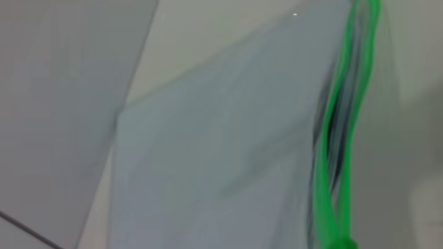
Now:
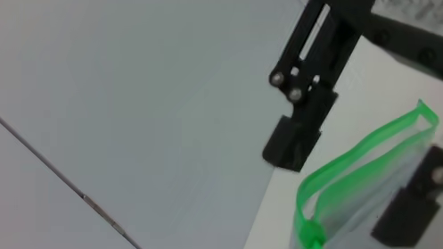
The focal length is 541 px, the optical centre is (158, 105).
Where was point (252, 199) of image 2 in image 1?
[108, 118]
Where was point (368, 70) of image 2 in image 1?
out of view
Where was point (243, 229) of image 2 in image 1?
[100, 152]
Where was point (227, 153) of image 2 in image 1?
[74, 68]
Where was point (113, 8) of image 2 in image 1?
out of view
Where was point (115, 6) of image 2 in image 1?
out of view
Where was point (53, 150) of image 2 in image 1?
out of view
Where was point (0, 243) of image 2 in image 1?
out of view
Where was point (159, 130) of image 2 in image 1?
out of view
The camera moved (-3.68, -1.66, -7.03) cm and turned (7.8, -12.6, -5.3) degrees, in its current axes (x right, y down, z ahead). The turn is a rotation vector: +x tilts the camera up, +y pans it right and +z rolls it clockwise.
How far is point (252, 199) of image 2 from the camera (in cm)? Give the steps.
In image 1: (108, 118)
Lens distortion: small
Without the rotation = (108, 118) rotated by (-7.8, 12.6, 5.3) degrees = (223, 194)
Parallax in x = 223 - 252 = -29 px
Pixels from centre = 223 - 158 = 65 px
Depth = (focal length * move right - pixels from centre * move ahead) / parallax = (541 * (-3.68) - 65 * (-7.03)) / (-29) = (-1990.88 - (-456.95)) / (-29) = -1533.93 / (-29) = 52.9 cm
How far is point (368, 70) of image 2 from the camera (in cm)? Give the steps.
In image 1: out of view, so can't triangulate
Estimated depth: about 58.8 cm
